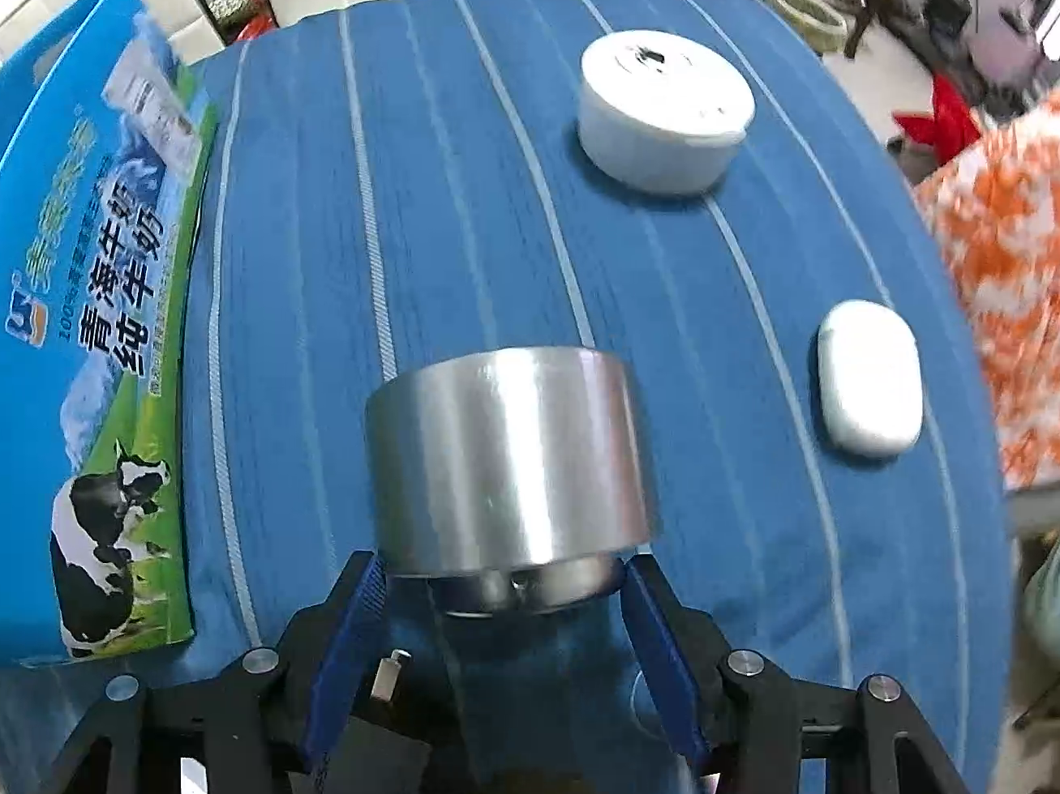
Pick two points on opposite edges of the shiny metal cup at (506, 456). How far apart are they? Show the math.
Actual size ≈ 5.3 cm
Edge pixels: (489, 352), (531, 610)
Apparent size = √((531 − 489)² + (610 − 352)²) = 261 px
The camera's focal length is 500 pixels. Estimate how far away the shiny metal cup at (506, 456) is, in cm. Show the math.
Depth = focal length × actual size / apparent size = 500 × 5.3 / 261 = 10.2 cm
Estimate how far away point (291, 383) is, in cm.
16.3
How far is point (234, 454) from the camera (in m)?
0.16
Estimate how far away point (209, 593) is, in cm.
14.8
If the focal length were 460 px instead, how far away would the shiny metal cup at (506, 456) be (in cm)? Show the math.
Depth = focal length × actual size / apparent size = 460 × 5.3 / 261 = 9.3 cm
